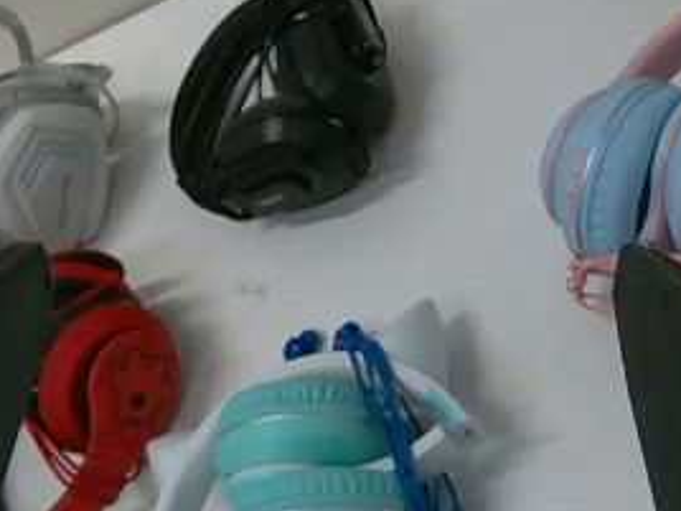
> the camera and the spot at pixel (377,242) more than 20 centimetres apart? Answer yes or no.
Yes
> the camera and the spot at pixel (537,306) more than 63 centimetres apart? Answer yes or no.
No
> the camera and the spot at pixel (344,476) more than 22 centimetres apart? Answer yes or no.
Yes
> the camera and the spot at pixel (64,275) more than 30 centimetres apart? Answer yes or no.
Yes
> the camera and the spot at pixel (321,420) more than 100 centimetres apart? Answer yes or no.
No
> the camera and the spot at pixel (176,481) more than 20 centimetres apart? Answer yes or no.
Yes
